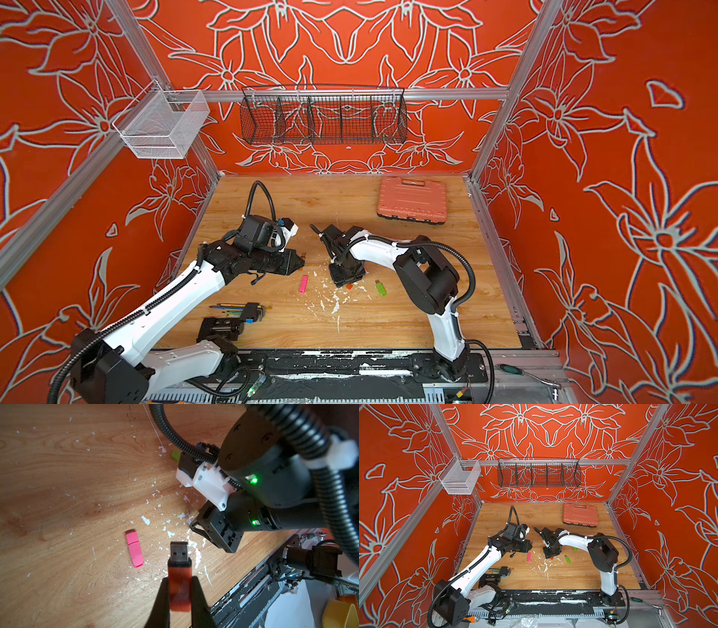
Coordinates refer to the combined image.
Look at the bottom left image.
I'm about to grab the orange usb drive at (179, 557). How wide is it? about 0.015 m
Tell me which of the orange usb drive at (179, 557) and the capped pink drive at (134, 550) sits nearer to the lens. the orange usb drive
